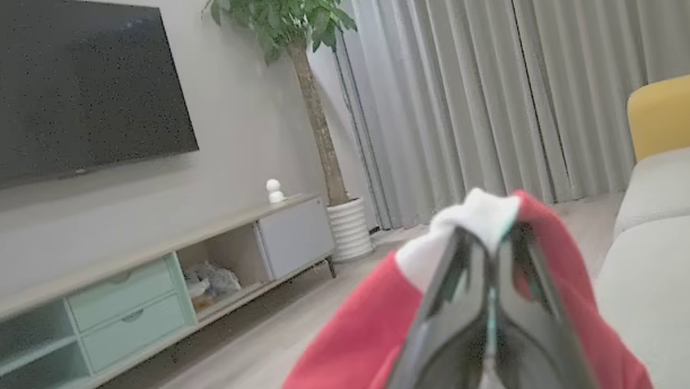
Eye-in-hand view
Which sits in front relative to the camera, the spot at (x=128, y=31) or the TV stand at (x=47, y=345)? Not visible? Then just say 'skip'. The TV stand at (x=47, y=345).
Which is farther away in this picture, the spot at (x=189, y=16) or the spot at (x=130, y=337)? The spot at (x=189, y=16).
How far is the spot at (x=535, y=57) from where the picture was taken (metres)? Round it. About 3.4 m.
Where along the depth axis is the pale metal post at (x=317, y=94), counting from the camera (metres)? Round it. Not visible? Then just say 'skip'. skip
